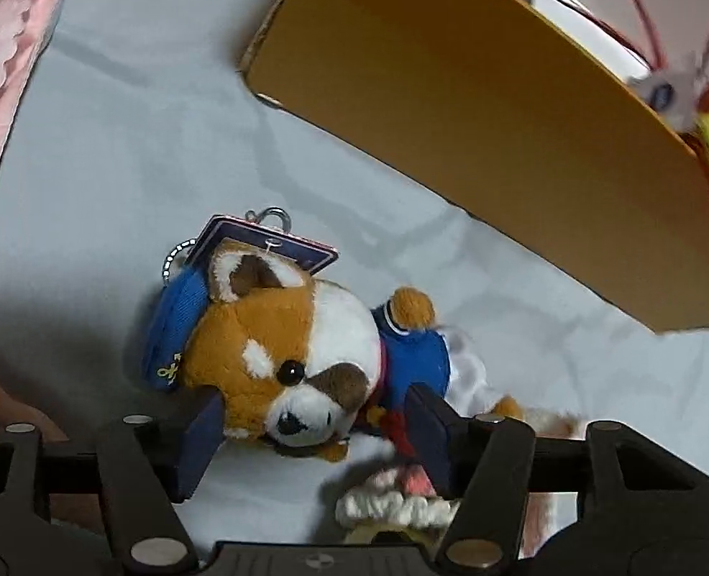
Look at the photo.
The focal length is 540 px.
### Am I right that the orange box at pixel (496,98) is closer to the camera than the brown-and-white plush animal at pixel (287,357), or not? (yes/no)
No.

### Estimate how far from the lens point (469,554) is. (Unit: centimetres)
~6.2 centimetres.

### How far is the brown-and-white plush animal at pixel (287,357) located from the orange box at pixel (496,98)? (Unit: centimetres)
~10.4 centimetres.

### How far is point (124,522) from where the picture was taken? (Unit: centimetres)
~6.5 centimetres.

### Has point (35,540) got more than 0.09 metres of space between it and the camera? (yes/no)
No.

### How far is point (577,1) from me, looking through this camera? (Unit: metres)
~0.314 metres.

